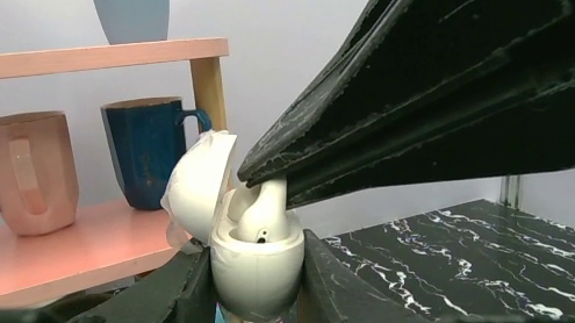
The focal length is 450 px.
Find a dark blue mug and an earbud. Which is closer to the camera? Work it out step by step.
Dark blue mug: pixel (145, 131), depth ≈ 44.1 cm
Earbud: pixel (264, 223), depth ≈ 11.0 cm
Compare the depths: 11.0 < 44.1
Closer to the camera: earbud
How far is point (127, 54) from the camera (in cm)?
33.9
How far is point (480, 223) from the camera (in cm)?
84.2
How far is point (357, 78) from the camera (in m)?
0.086
